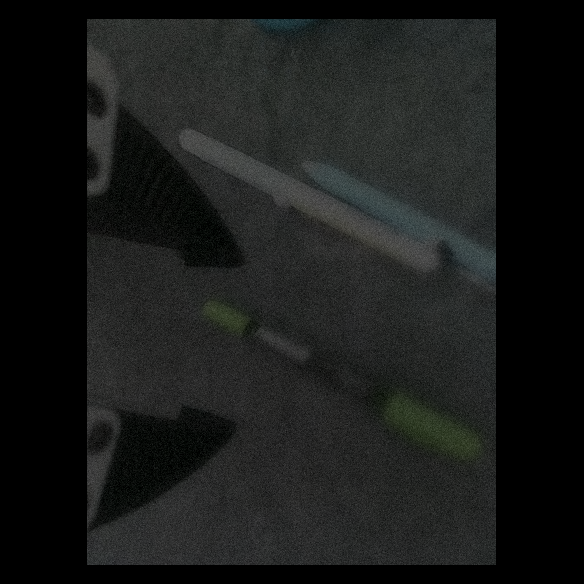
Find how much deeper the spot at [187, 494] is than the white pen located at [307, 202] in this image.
1.1 inches
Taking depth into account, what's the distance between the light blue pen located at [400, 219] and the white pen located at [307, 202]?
1.7 inches
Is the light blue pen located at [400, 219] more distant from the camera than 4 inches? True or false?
true
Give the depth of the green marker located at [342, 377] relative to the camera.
7.1 inches
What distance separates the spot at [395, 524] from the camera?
7.2 inches
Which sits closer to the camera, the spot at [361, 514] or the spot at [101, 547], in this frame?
the spot at [361, 514]
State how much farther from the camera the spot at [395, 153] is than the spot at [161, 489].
3.6 inches
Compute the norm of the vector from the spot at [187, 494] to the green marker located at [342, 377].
4.3 inches
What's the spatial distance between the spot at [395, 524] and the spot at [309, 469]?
1.8 inches
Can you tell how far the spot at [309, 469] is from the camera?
7.5 inches
